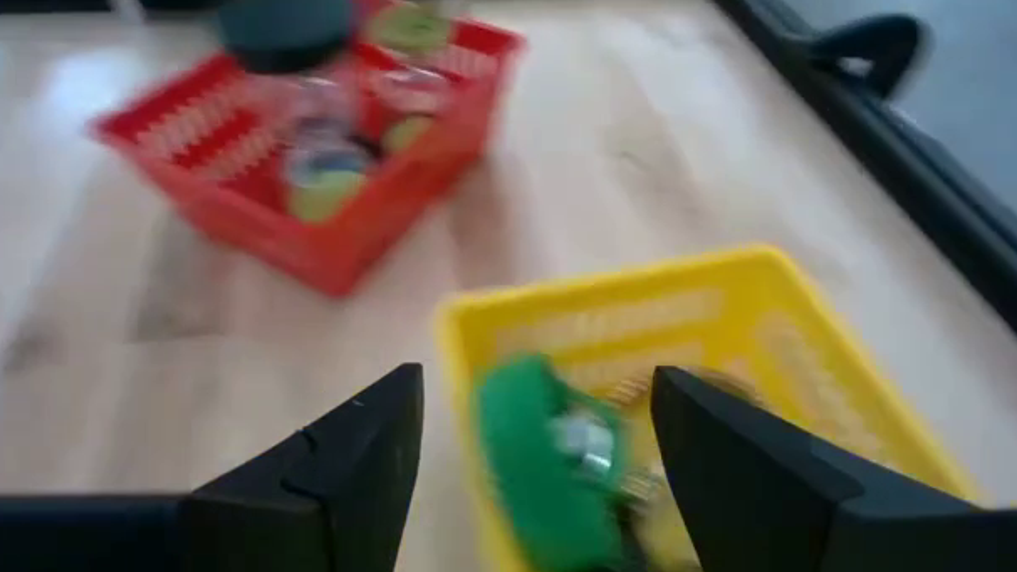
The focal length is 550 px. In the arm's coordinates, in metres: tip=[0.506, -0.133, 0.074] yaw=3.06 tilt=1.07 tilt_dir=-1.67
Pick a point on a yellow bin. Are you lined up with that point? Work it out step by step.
Yellow bin: pixel (739, 353)
Going straight down, the gripper lands at: (527, 452)
Offset right in the image ≈ 0.083 m
Offset up in the image ≈ 0.056 m
Image right, in the arm's axes = (cos(yaw), sin(yaw)) = (cos(3.06), sin(3.06)) = (-0.997, 0.082)
Image up, in the arm's axes = (-sin(yaw), cos(yaw)) = (-0.082, -0.997)
Move = offset right * image right + offset up * image up = 0.083 * (-0.997, 0.082) + 0.056 * (-0.082, -0.997) = (-0.087, -0.049) m
Goal = tip + move = (0.506, -0.133) + (-0.087, -0.049) = (0.419, -0.182) m
Length of the move = sqrt((-0.087)^2 + (-0.049)^2) = 0.100 m
Lined up (within 0.02 m)? 0.100 >= 0.02, so no
